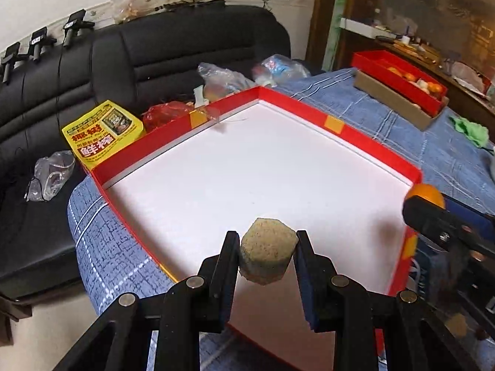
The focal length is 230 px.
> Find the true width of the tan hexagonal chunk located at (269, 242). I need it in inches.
My estimate is 1.0in.
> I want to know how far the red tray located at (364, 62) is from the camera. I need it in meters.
Looks like 0.440m.
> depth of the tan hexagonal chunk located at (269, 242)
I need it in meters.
Around 0.104m.
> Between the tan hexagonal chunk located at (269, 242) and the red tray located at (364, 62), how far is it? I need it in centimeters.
~51.0cm
